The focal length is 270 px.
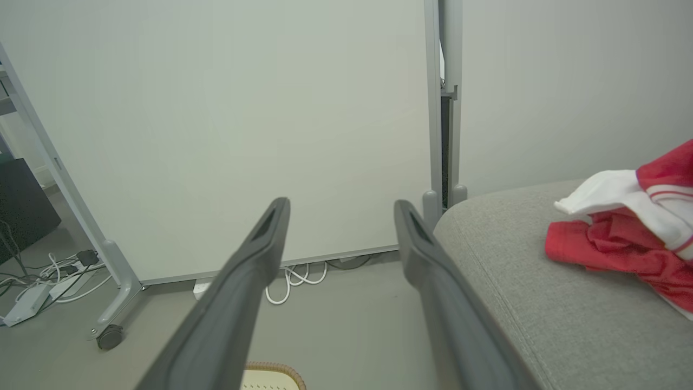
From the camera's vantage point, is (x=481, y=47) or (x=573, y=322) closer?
(x=573, y=322)

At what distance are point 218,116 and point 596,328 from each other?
0.71 m

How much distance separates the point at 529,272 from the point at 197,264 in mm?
842

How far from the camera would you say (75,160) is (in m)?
0.66

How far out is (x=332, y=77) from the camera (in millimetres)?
592

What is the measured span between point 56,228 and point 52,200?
0.751 ft

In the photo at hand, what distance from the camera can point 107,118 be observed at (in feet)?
2.02

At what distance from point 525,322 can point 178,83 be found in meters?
0.74

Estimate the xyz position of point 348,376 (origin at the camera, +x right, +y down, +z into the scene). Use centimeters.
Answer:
(0.9, 38.4, 54.4)

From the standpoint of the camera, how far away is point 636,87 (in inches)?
24.02

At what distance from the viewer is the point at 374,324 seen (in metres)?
0.65

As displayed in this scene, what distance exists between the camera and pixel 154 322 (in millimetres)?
766

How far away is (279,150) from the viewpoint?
658mm

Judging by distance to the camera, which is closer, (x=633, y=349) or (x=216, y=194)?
(x=633, y=349)

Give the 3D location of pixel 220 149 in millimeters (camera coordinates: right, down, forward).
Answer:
(-306, -107, 654)

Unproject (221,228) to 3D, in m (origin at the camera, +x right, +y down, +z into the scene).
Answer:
(-0.350, 0.103, 0.750)

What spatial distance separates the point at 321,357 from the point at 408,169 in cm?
49.4

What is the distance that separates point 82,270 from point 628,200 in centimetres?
160.9

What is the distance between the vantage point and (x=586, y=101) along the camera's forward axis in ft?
2.05

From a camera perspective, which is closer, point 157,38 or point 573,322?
point 573,322

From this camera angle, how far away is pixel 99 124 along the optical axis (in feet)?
2.04

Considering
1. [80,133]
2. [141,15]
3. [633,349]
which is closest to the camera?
[633,349]

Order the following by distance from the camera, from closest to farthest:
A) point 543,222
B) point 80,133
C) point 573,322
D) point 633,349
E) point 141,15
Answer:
1. point 633,349
2. point 573,322
3. point 543,222
4. point 141,15
5. point 80,133
